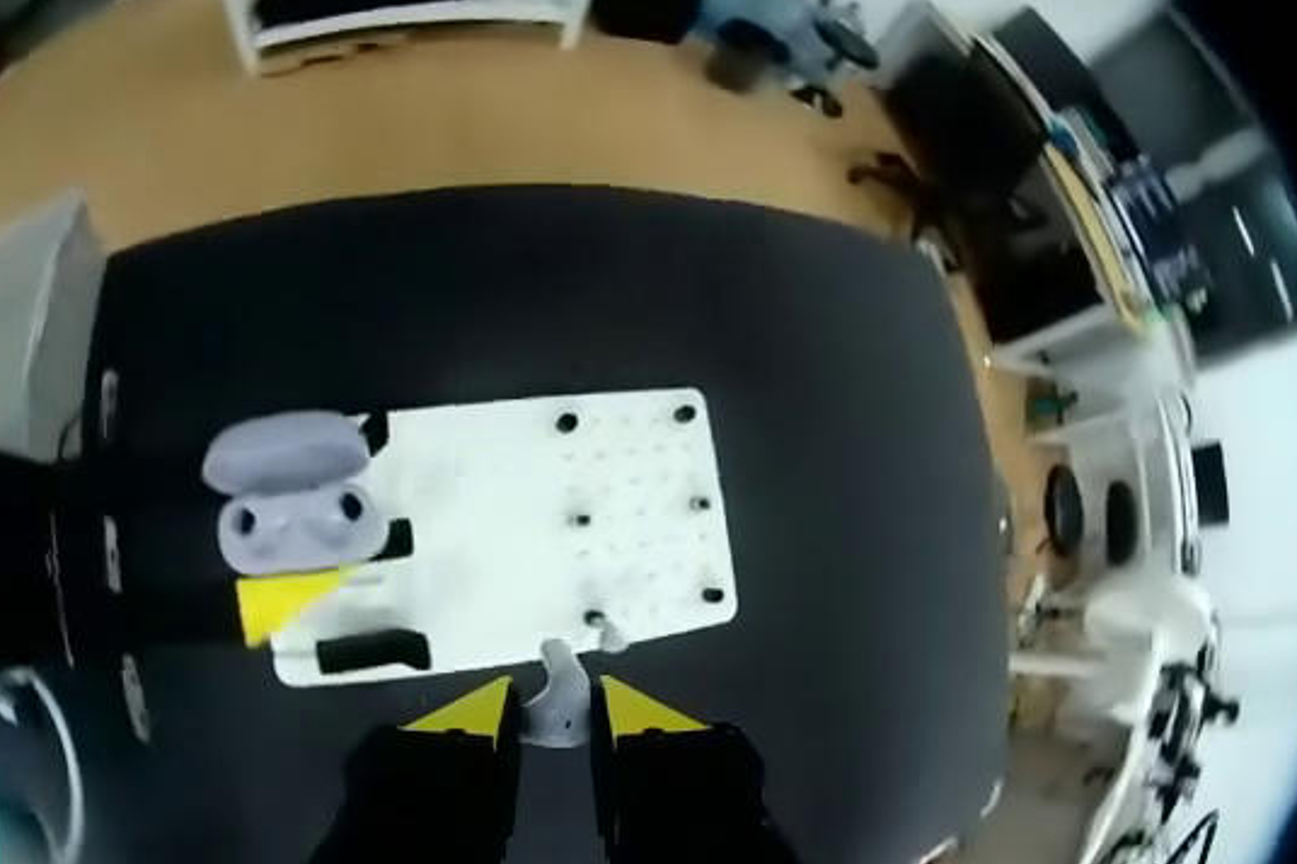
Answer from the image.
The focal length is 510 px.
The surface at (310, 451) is 182 millimeters above the tabletop.
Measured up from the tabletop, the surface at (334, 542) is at 169 millimeters.
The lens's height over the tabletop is 311 millimeters.
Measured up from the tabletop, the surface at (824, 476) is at 0 millimeters.
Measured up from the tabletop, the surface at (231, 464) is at 183 millimeters.
